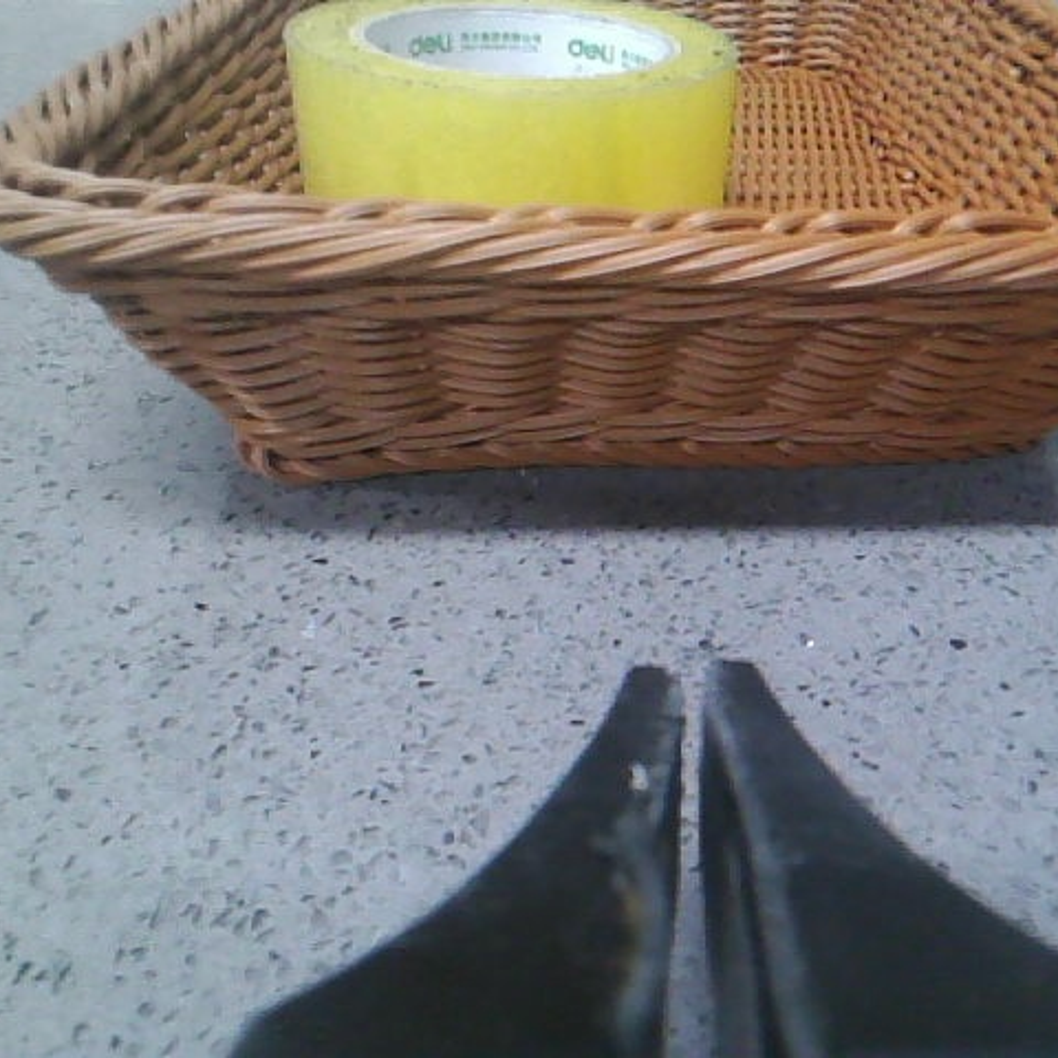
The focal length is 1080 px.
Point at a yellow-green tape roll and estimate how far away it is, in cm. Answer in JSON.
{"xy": [503, 100], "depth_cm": 22.9}
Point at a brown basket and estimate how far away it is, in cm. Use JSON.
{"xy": [975, 175], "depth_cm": 31.1}
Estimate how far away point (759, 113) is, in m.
0.402
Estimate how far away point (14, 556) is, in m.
0.200
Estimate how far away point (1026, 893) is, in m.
0.153
